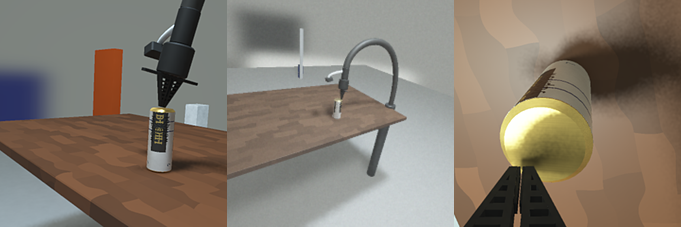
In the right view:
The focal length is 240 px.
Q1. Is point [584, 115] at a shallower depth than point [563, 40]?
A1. yes

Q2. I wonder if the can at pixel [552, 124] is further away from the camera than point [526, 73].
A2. no

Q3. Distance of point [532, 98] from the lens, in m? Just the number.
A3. 0.125

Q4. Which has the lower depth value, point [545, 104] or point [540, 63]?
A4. point [545, 104]

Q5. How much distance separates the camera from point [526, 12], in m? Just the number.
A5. 0.228

